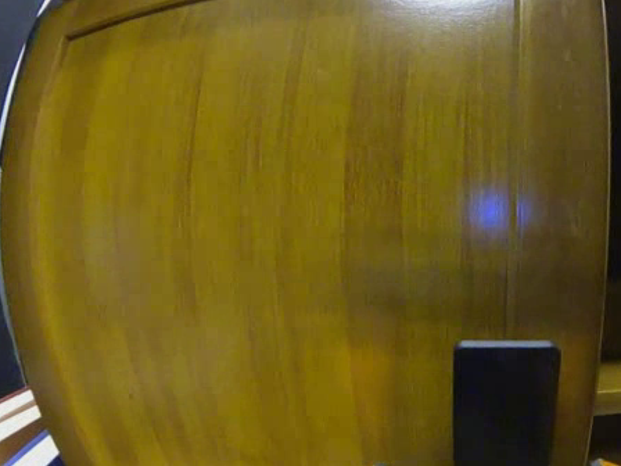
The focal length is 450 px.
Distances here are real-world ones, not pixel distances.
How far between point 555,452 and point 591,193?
0.344ft

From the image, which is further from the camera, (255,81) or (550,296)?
(255,81)

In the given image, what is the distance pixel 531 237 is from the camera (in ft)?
0.403

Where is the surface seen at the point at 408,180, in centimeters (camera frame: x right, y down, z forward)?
(3.0, -1.8, 13.5)

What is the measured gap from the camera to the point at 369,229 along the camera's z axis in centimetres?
14.0

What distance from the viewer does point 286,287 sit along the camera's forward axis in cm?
15.2

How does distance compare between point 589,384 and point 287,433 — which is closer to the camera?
point 589,384

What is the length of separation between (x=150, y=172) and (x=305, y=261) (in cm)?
7.7

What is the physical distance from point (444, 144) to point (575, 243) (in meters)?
0.055

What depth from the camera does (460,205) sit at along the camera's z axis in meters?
0.130

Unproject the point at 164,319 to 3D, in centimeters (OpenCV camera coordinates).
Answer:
(-6.2, 3.6, 17.1)

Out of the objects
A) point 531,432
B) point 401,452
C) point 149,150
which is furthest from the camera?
point 149,150

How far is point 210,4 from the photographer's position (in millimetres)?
158

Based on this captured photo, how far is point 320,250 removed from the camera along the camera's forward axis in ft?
0.481

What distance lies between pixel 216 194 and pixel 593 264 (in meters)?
0.131

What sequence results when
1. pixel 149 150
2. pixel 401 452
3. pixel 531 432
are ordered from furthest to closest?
pixel 149 150 > pixel 401 452 > pixel 531 432

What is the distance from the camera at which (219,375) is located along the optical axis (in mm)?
167

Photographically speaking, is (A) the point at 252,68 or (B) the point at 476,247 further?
(A) the point at 252,68

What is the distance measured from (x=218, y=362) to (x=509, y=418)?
0.361 ft

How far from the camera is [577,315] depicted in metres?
0.119

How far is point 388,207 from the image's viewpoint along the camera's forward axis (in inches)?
5.43

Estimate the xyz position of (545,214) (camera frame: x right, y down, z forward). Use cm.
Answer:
(7.0, -0.8, 12.1)

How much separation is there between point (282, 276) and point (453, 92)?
8.8cm
